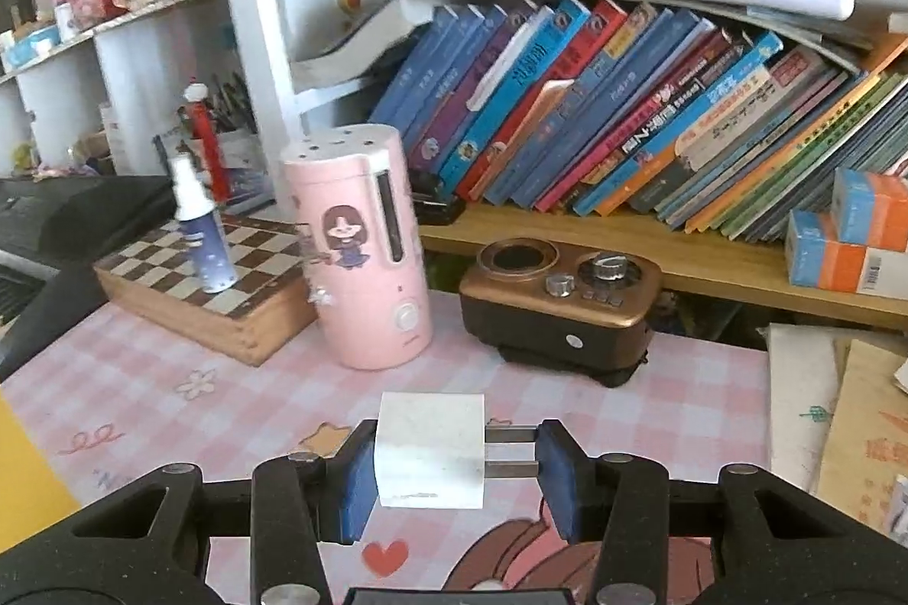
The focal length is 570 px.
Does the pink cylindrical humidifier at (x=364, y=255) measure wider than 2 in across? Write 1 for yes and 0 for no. 1
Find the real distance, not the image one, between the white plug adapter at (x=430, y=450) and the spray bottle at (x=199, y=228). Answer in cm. 36.4
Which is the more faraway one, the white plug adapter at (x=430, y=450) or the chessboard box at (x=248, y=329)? chessboard box
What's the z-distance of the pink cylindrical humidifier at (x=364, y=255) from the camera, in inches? 14.4
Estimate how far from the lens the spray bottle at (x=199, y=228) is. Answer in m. 0.420
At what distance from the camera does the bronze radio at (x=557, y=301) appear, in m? 0.369
